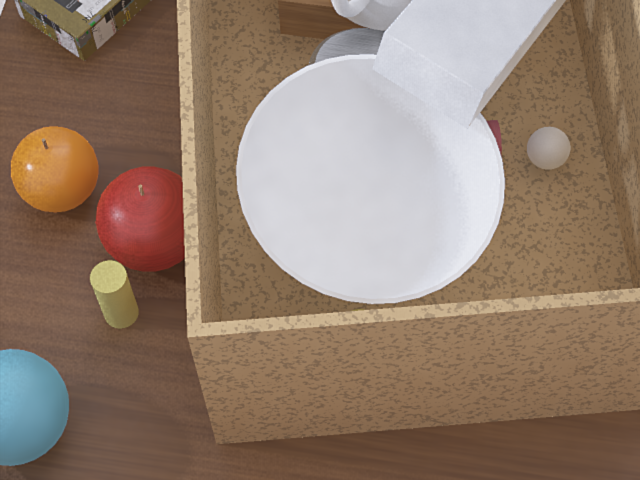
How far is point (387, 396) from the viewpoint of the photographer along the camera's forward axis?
786mm

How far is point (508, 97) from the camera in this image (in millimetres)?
960

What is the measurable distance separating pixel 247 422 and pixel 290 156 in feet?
0.56

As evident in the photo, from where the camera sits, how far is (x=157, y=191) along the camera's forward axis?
2.799ft

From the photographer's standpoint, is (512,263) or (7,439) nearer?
(7,439)

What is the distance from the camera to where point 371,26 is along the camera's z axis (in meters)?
0.87

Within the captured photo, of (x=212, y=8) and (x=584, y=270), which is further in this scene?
(x=212, y=8)

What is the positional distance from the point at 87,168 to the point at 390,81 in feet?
0.74

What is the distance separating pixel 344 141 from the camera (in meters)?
0.82

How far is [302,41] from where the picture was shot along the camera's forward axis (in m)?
0.99

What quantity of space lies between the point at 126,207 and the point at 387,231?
0.18 m

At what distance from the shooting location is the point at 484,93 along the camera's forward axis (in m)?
0.76

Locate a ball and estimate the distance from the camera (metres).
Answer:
[548,148], 0.905 metres

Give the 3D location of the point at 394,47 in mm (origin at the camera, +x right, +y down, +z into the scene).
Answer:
(45, -117, 775)

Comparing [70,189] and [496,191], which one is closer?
[496,191]

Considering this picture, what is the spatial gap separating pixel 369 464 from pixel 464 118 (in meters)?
0.23

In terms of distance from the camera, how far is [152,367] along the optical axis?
0.86 m

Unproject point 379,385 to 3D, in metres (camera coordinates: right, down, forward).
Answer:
(0.036, 0.088, 0.769)
